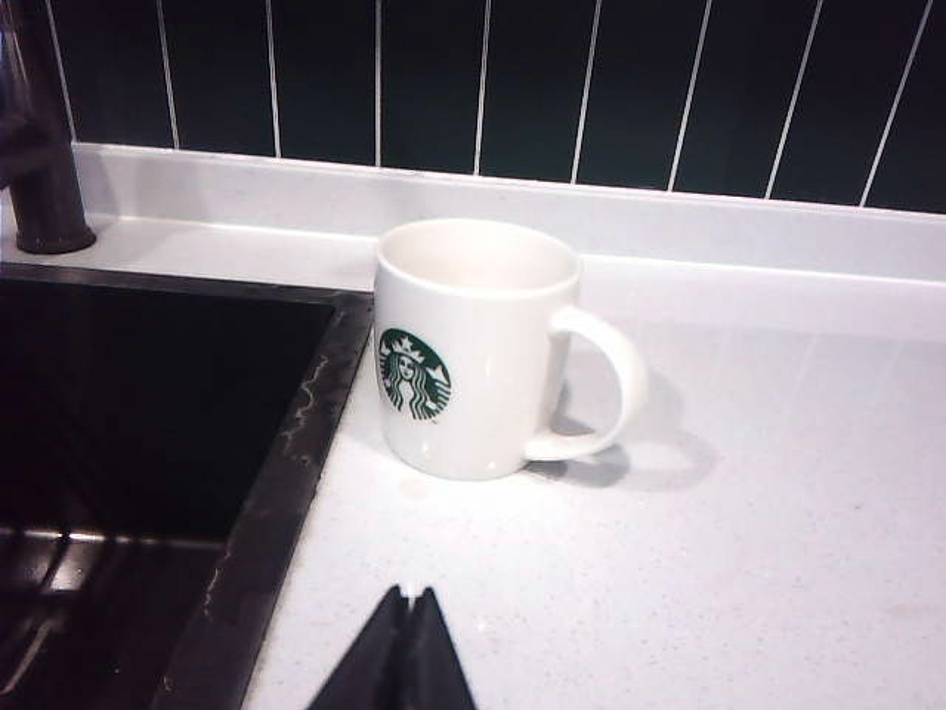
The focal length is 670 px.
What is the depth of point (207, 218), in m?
0.537
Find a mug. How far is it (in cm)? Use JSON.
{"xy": [478, 314], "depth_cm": 24.5}
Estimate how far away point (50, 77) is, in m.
0.439
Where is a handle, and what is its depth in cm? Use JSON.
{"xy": [550, 447], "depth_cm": 28.4}
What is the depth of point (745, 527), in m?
0.278
